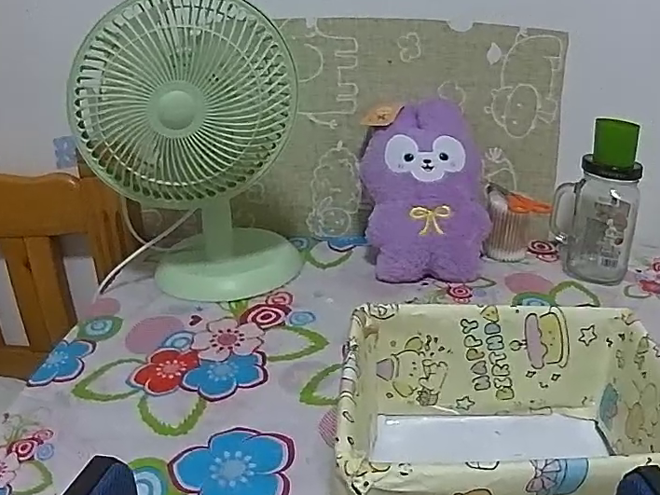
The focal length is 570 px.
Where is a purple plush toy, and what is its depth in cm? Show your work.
Location: (422, 197)
Endpoints: (366, 198), (486, 185)
Size in pixels = sqrt((486 - 366)^2 + (198 - 185)^2) = 121 px
True size: about 13.7 cm
Depth = focal length * true size / size in pixels = 570 * 13.7 / 121 = 64.5 cm
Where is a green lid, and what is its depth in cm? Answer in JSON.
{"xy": [616, 144], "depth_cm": 56.9}
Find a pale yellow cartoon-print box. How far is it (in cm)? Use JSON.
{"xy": [515, 485], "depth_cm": 24.1}
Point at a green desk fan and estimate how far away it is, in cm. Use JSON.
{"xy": [190, 131], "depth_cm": 46.9}
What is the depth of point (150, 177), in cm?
49.3
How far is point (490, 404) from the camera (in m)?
0.397
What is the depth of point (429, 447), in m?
0.380
